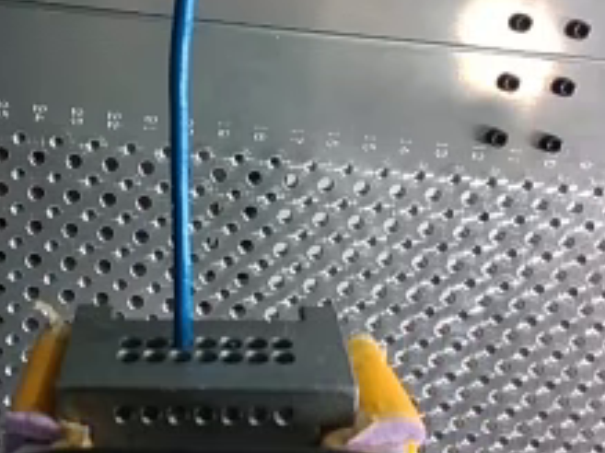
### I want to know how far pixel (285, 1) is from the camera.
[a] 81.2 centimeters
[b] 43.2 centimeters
b

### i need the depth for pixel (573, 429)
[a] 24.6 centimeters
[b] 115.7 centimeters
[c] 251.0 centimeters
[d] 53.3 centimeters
d

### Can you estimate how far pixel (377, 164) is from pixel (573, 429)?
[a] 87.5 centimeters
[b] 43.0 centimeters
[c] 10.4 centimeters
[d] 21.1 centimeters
d

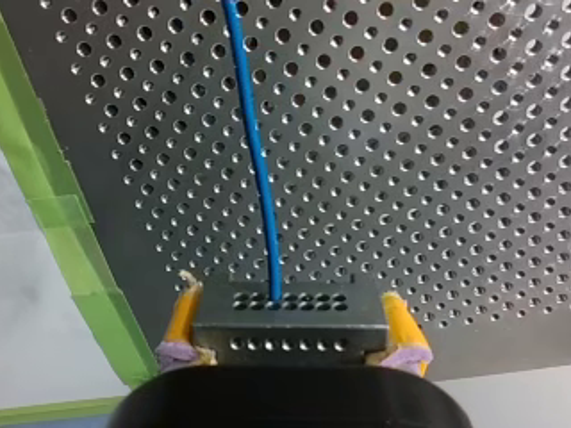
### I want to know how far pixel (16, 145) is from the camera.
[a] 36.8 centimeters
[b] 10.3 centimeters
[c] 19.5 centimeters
a

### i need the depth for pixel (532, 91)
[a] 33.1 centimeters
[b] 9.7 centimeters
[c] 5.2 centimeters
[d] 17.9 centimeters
a

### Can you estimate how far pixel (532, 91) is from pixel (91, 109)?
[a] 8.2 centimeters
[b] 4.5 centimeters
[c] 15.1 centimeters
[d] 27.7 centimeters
d

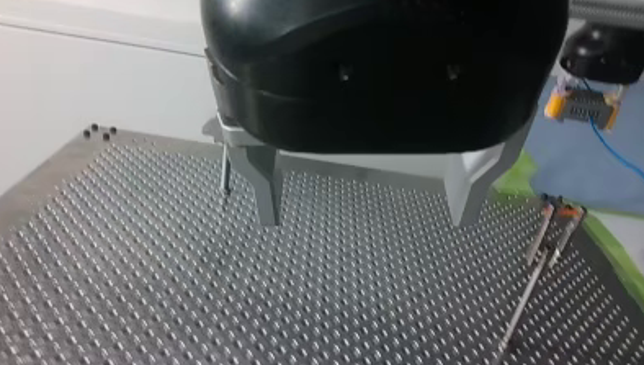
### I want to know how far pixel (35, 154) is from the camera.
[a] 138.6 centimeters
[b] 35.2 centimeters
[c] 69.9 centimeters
a

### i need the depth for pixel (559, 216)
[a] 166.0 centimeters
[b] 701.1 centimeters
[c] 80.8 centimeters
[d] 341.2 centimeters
c

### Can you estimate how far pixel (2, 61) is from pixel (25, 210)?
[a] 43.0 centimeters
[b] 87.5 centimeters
b

